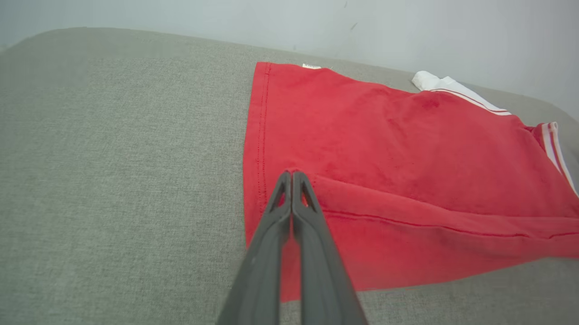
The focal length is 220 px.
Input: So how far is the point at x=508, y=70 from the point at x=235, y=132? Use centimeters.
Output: The distance is about 75.4 centimeters.
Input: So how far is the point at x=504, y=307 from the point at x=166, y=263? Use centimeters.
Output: The distance is about 25.5 centimeters.
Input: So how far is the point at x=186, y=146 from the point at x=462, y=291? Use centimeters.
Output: The distance is about 25.0 centimeters.
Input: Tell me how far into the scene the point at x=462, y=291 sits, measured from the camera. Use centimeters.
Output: 16.1 centimeters or so.
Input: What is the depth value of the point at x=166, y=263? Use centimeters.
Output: 14.0 centimeters from the camera.
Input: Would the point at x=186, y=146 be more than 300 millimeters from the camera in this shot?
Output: no
